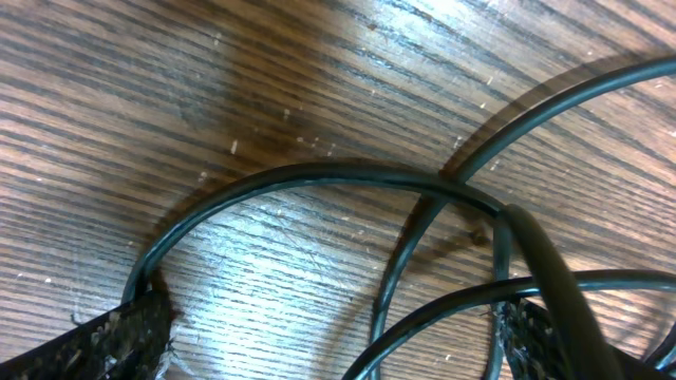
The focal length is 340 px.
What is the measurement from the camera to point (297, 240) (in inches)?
3.58

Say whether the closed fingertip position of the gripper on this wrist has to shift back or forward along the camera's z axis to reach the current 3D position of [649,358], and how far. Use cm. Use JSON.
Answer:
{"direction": "forward", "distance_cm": 3.2}

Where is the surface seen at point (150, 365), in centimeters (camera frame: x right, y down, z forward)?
(-4.8, 4.5, 8.7)

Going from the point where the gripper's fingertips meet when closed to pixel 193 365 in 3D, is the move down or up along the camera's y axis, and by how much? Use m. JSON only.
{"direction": "down", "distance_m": 0.021}

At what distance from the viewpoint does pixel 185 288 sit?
9.4 centimetres

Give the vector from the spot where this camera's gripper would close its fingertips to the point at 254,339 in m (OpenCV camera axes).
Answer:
(-0.025, 0.011, 0.009)

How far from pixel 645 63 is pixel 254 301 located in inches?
4.56

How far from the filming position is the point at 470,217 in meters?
0.09

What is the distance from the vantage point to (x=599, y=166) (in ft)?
0.30

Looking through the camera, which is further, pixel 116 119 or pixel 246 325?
pixel 246 325

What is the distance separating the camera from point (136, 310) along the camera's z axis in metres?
0.08

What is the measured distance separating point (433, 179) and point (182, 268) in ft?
0.23

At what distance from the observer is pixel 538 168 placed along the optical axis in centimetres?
8.9

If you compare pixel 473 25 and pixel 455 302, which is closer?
pixel 473 25

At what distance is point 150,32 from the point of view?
0.223 ft

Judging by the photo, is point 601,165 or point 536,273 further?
point 601,165

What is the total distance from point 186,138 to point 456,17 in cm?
6.5

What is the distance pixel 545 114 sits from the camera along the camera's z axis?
0.269 feet

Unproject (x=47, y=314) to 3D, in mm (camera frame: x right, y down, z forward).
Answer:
(-80, 34, 93)

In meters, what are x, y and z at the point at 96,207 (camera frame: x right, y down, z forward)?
(-0.058, 0.004, 0.082)

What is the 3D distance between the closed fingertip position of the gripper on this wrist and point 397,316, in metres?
0.02

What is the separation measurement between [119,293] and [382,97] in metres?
0.09

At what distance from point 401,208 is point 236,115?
0.05 metres

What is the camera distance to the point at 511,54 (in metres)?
0.08

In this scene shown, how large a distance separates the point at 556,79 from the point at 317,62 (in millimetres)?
56
